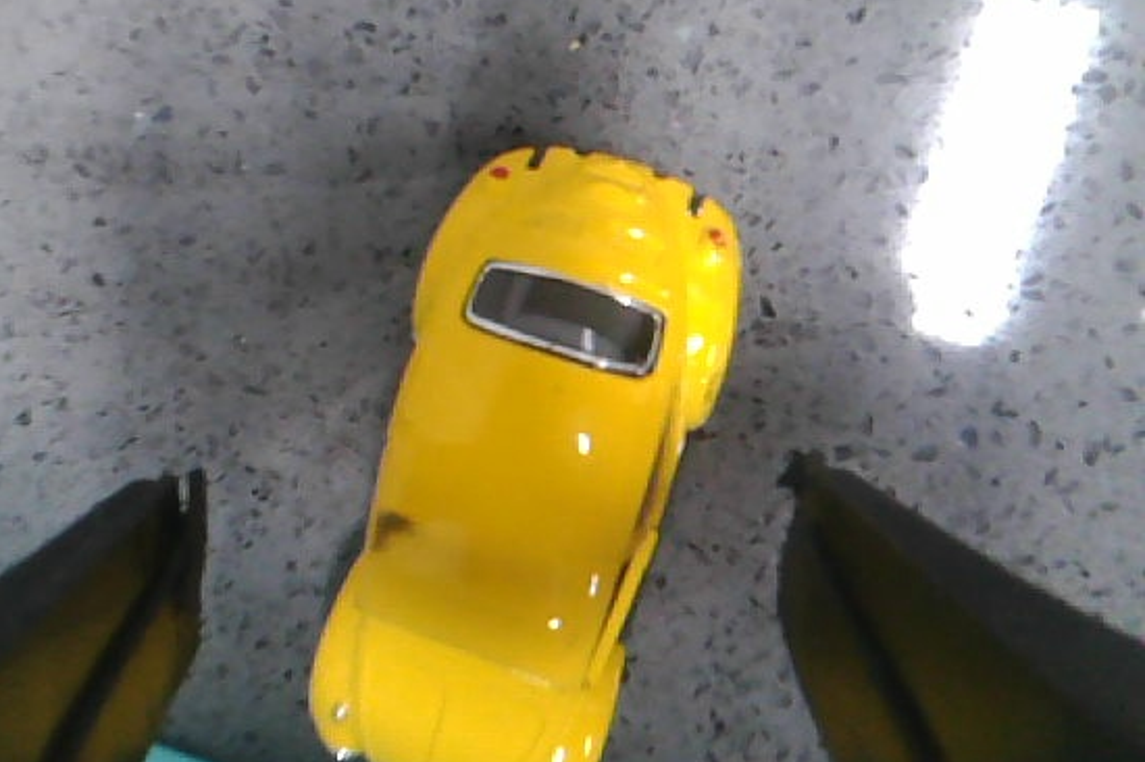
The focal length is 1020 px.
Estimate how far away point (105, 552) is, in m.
0.09
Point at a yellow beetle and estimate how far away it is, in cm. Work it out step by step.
Position in the image: (583, 277)
Opposite edges: (388, 434), (658, 521)
Span in the image = √((658 − 388)² + (521 − 434)²) = 284 px
Physical span ≈ 3.8 cm
Distance from the camera = focal length × physical span ÷ span in the image = 1020 × 3.8 ÷ 284 = 13.6 cm
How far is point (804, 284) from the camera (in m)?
0.16
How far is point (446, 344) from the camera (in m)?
0.14
